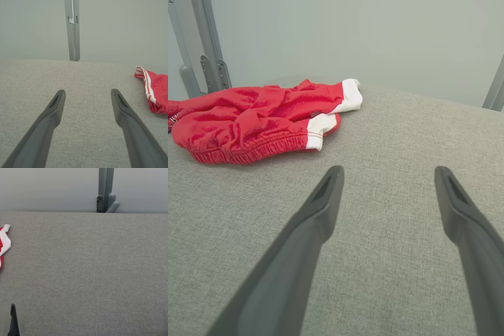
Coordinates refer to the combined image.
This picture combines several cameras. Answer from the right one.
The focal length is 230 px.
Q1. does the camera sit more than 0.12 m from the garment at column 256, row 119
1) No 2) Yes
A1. 2

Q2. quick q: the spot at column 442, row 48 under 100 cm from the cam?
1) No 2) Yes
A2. 2

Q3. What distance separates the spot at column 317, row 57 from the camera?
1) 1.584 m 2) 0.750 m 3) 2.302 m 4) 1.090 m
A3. 2

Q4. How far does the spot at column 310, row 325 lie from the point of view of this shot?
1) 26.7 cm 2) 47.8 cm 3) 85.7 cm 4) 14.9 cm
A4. 4

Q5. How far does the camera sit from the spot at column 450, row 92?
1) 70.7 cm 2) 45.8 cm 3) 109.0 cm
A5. 1

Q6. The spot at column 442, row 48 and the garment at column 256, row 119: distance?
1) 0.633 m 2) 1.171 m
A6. 1

